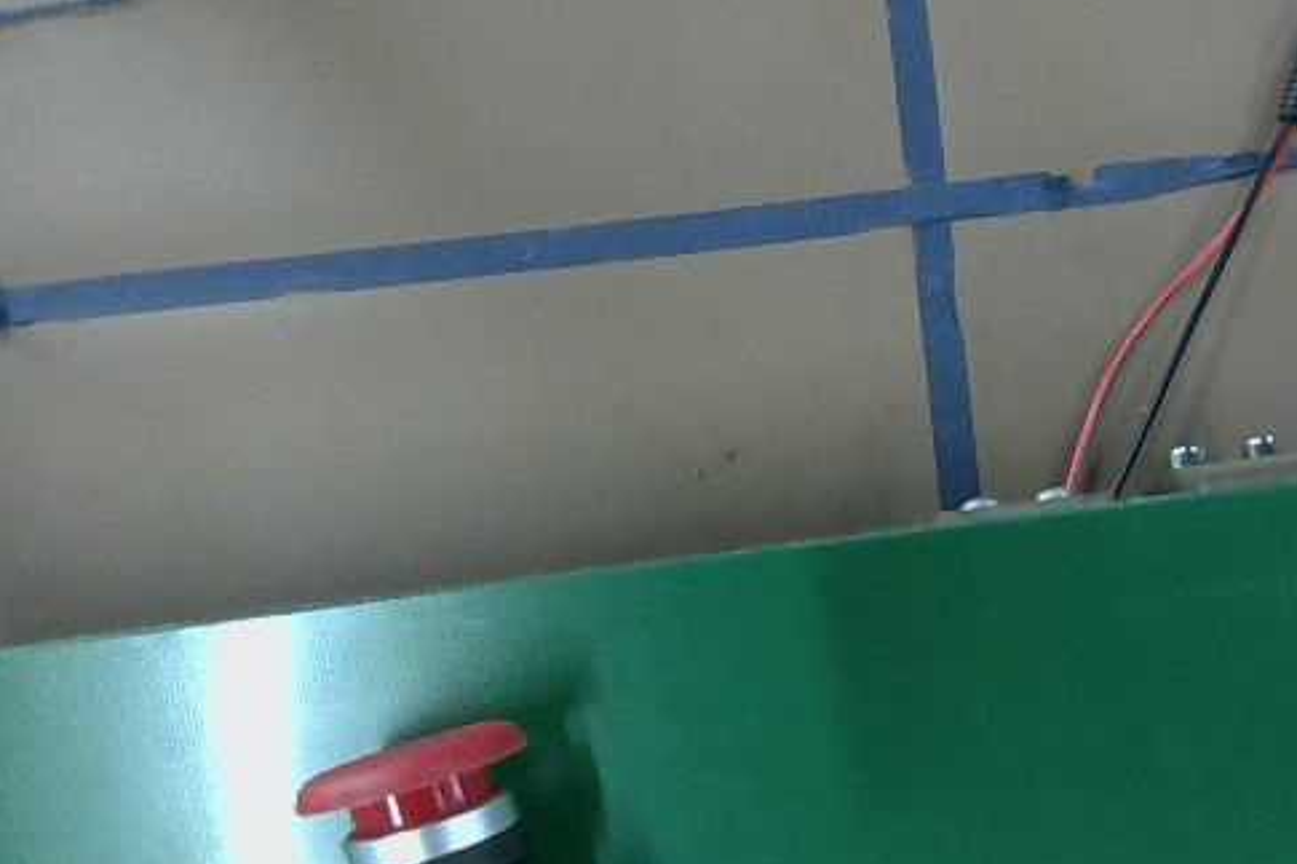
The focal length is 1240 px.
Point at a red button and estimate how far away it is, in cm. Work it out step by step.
Location: (421, 782)
Edges: (301, 814), (505, 758)
Size in pixels = √((505 - 301)² + (814 - 758)²) = 212 px
Real size ≈ 3.6 cm
Distance = focal length × real size / size in pixels = 1240 × 3.6 / 212 = 21.1 cm
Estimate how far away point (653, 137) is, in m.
0.311
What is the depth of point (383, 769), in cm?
21.8
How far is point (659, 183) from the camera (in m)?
0.311
